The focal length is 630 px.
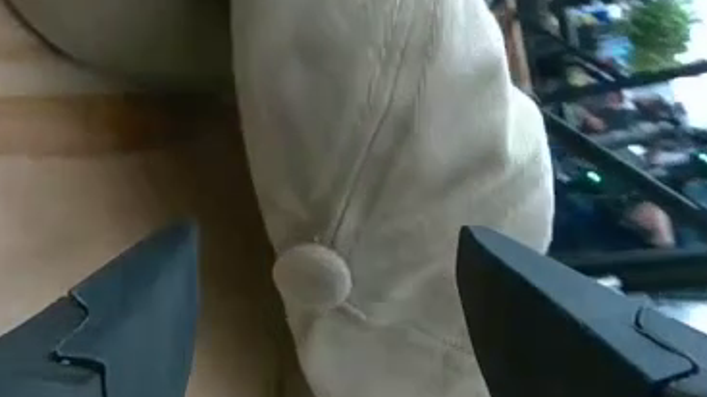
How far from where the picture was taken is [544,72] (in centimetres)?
192.5

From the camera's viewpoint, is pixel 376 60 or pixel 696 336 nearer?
pixel 696 336

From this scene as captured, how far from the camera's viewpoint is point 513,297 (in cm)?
9.0

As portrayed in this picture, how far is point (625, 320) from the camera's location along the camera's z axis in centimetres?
7.6

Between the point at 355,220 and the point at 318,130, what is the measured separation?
24 millimetres

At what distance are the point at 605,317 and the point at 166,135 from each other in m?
0.14

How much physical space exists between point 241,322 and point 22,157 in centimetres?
9.9

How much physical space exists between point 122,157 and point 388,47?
0.08 m

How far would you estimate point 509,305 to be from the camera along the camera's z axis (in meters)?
0.09

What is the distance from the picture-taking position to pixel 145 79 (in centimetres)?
16.4

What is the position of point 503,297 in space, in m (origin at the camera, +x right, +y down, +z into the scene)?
(0.021, 0.014, 0.093)

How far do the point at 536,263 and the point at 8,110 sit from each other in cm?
11.0

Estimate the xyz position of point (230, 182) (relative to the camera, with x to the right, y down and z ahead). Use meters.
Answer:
(-0.042, -0.006, 0.209)

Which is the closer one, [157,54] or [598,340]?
[598,340]

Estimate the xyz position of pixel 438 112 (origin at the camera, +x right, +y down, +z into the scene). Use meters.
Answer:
(0.019, -0.020, 0.143)

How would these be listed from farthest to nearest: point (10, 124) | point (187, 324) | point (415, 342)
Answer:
point (415, 342) → point (10, 124) → point (187, 324)

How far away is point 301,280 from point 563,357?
0.08 meters

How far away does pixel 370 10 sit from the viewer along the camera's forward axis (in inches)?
5.01

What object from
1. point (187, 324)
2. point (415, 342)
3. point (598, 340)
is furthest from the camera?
point (415, 342)

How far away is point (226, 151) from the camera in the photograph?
0.683ft

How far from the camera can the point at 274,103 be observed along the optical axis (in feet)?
0.43

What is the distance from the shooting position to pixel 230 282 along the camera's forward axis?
20.3 centimetres

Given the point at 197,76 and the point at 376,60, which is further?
the point at 197,76
